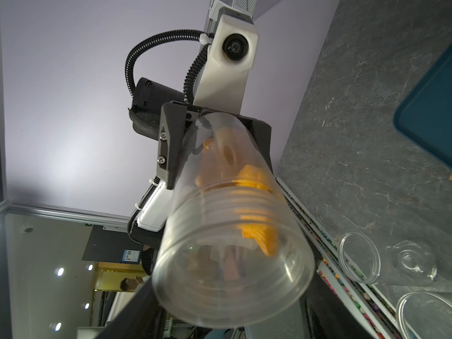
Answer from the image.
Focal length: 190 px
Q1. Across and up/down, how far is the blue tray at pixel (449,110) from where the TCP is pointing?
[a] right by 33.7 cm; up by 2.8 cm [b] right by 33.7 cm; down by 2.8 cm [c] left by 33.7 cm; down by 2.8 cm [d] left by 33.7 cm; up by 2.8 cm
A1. [a] right by 33.7 cm; up by 2.8 cm

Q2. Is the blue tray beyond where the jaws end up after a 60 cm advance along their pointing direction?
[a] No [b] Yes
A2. [a] No

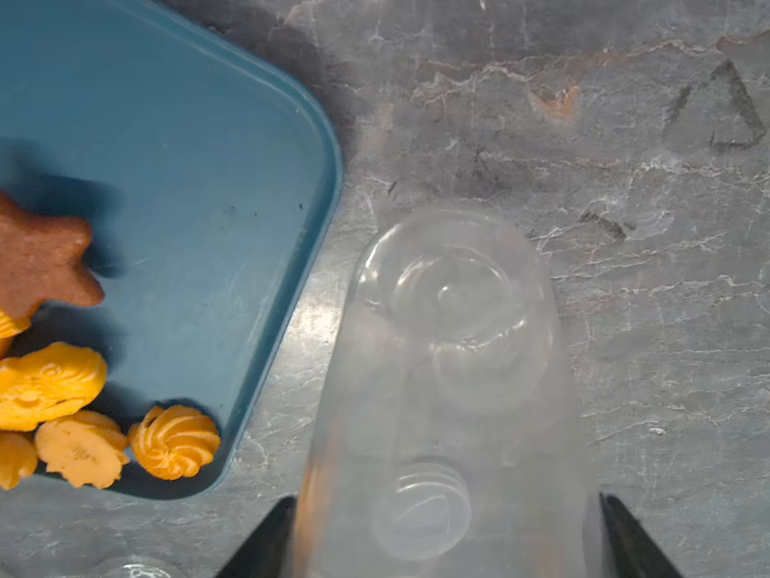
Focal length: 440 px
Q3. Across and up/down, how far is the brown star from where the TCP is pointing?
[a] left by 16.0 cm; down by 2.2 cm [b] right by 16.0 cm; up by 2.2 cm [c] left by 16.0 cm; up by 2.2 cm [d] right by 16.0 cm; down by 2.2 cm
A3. [c] left by 16.0 cm; up by 2.2 cm

